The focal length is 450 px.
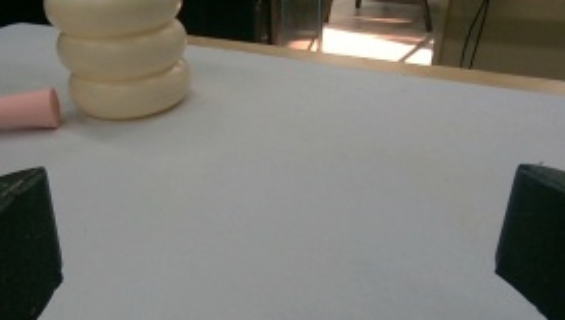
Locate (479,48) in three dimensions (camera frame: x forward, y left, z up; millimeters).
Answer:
(1461, -607, 344)

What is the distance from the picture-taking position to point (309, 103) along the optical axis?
372 mm

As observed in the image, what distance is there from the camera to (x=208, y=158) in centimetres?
29.5

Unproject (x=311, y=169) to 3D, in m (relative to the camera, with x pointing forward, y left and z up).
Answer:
(0.279, -0.017, -0.006)

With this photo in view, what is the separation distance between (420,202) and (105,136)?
0.225 meters

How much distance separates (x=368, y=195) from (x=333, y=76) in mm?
201

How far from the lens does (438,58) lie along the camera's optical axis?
1.544 meters

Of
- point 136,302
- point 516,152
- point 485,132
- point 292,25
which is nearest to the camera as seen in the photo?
point 136,302

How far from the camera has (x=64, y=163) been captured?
0.293 meters

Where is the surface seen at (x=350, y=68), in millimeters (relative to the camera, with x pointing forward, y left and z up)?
(449, -65, 88)

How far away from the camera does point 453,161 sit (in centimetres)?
28.2

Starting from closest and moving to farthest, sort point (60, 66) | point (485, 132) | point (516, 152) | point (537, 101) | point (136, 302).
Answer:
point (136, 302) < point (516, 152) < point (485, 132) < point (537, 101) < point (60, 66)

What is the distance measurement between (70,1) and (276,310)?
25.9 cm

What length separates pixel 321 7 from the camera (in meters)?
2.146

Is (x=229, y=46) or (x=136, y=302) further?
(x=229, y=46)

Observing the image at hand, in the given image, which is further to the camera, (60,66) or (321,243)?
(60,66)

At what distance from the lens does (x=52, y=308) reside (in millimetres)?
180

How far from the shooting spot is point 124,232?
8.88 inches

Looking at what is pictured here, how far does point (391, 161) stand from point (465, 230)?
73mm

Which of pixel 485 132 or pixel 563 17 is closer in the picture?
pixel 485 132

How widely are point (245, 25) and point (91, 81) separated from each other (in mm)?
1377

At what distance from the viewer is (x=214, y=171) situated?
28.0 cm

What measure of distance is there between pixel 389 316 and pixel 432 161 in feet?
0.434
